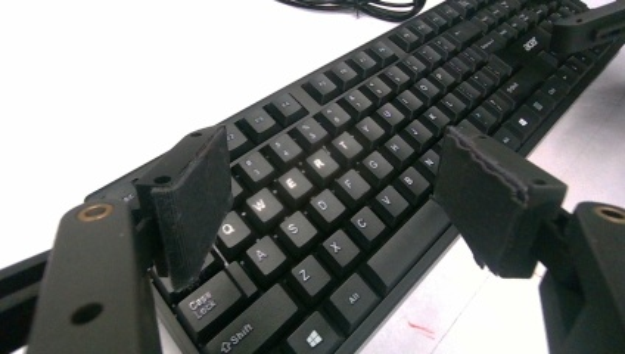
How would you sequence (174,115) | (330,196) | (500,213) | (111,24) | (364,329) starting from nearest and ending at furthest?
1. (500,213)
2. (364,329)
3. (330,196)
4. (174,115)
5. (111,24)

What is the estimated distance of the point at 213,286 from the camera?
13.0 centimetres

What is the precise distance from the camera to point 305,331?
129 mm

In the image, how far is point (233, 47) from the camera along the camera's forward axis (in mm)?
229

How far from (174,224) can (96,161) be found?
12.8 centimetres

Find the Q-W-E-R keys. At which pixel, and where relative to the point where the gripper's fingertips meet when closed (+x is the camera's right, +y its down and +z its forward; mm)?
(295, 183), offset (-13, 8, 51)

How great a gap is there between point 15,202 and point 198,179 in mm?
133

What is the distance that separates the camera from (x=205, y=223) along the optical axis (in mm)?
91

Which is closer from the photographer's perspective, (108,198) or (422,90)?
(108,198)

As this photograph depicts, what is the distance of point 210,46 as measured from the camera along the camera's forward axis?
8.92 inches

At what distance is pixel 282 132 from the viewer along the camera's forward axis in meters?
0.175

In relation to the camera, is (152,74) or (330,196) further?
(152,74)

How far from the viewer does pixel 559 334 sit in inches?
2.53

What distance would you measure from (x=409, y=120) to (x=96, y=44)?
210mm

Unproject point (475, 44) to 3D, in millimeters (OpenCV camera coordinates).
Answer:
(122, -99, 239)

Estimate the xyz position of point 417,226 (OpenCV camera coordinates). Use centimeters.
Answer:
(5.3, 2.5, 16.0)

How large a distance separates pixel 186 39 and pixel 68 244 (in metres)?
0.202

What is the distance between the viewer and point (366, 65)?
8.12 inches
